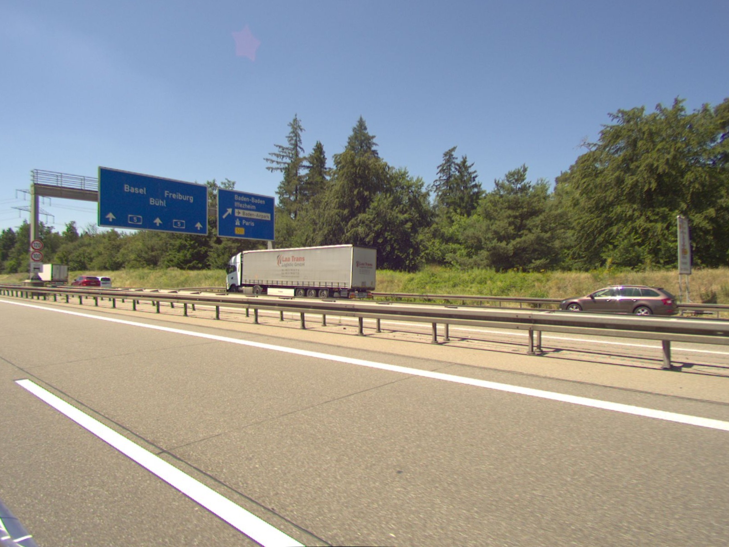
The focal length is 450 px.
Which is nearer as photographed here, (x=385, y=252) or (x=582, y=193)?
(x=385, y=252)

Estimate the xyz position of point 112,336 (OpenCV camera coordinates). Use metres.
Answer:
(-5.99, 1.45, 10.55)

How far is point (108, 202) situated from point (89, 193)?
1.34 meters

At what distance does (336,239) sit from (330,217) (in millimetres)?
3688

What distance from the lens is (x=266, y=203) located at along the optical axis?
46.4m

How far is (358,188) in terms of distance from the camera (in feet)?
199

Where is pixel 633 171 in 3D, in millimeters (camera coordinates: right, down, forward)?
(22251, -8209, 38639)

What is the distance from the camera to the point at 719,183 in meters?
35.8

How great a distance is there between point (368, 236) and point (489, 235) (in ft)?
75.1

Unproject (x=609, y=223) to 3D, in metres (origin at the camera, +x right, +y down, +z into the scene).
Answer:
(20.35, -4.04, 38.62)

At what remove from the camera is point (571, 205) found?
45.8m

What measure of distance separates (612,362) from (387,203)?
49314 millimetres

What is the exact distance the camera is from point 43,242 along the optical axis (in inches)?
1234

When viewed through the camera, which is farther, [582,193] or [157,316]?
[582,193]

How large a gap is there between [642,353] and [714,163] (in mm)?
40739

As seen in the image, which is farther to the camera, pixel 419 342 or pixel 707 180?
pixel 707 180

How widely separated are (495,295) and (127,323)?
23.6 m

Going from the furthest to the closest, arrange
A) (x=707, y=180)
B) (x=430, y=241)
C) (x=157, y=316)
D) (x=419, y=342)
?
(x=430, y=241) > (x=707, y=180) > (x=157, y=316) > (x=419, y=342)

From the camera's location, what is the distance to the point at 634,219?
3638 cm

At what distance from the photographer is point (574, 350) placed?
340 inches

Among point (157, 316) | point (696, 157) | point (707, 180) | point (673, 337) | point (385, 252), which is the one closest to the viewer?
point (673, 337)

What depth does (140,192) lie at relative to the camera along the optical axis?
36.6m

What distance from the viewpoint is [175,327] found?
12655 millimetres
